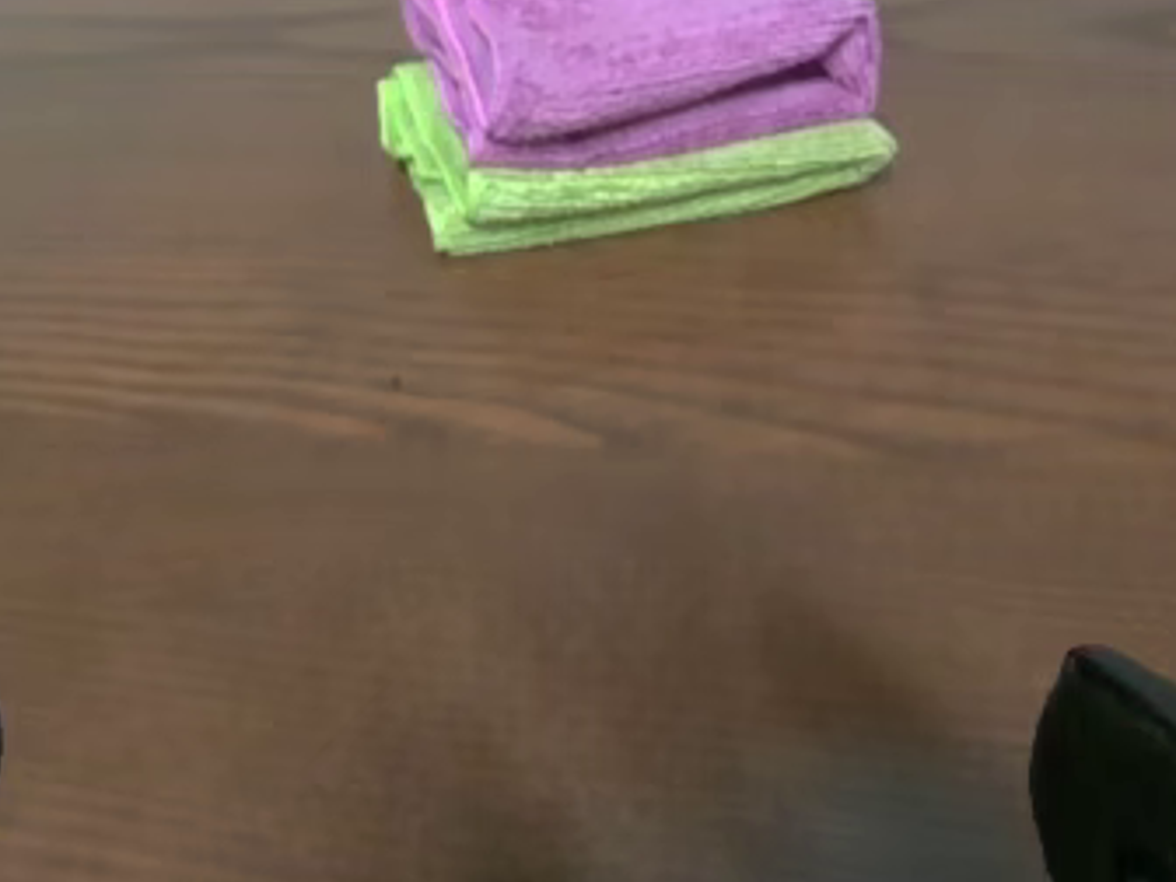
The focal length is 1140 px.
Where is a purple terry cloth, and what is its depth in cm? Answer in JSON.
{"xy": [631, 36], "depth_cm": 36.8}
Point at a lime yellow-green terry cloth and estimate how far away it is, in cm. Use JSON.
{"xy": [502, 208], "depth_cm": 37.0}
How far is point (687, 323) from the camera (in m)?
0.353
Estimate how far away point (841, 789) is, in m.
0.234
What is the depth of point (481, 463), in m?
0.314
